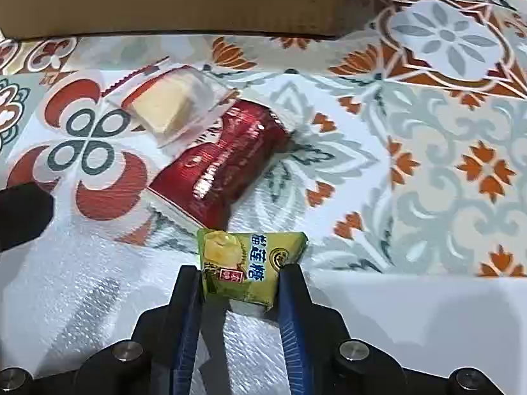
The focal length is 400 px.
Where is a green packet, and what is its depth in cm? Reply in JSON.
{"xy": [241, 265], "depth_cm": 11.3}
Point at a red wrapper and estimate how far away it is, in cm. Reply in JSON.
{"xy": [195, 189], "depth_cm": 13.9}
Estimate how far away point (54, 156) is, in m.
0.176
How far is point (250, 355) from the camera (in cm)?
11.8
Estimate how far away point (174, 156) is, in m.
0.168
